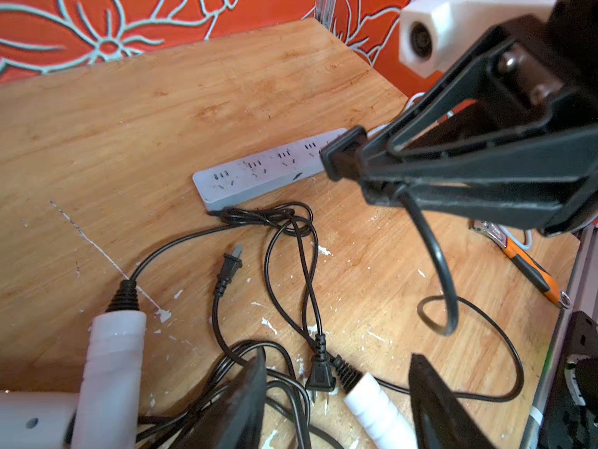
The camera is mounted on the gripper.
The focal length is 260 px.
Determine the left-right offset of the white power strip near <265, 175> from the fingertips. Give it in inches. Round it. left 3 in
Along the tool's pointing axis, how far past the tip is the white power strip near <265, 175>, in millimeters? roughly 254 mm
